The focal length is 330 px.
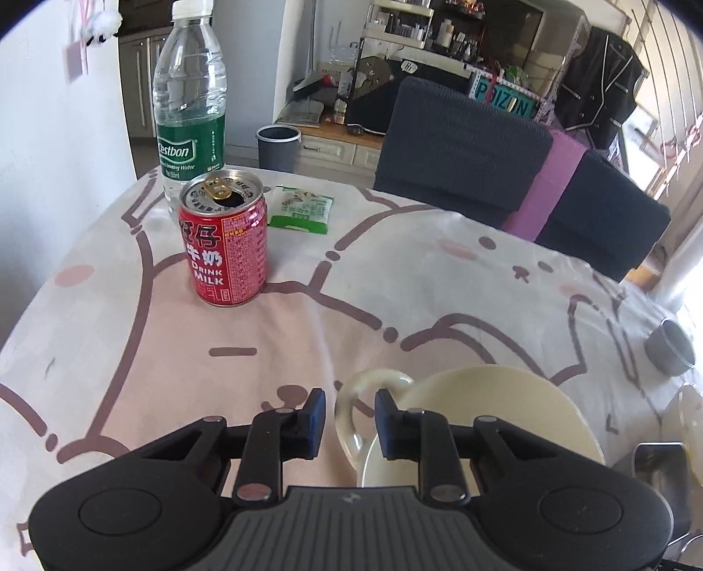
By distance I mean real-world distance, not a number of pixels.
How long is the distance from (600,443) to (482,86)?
68.27 inches

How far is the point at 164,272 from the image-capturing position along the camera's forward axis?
25.9cm

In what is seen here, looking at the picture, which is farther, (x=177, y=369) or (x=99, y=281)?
(x=99, y=281)

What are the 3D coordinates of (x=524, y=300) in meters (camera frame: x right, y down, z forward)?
(0.190, -0.023, 0.322)

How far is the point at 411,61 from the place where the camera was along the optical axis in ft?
4.271

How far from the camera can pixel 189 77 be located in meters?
0.174

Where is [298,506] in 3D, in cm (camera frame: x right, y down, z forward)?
(-1.0, 3.6, 5.5)

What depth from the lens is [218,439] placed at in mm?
83

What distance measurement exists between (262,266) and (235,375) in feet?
0.286

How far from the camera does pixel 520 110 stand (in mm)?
1304

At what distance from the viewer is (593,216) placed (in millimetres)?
722

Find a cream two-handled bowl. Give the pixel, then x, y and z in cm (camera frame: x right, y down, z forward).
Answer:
(499, 389), at (10.1, 4.6, 20.2)

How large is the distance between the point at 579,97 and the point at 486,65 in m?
0.532

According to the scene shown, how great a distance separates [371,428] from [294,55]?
210.6 centimetres

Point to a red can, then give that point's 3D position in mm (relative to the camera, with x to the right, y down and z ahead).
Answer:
(224,245), at (-83, -50, 203)

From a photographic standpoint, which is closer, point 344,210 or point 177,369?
point 177,369

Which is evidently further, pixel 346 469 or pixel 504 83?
pixel 504 83

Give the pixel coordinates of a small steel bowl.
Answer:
[670, 346]

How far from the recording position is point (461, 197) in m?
0.732

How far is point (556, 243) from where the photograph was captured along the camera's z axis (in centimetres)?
84.9
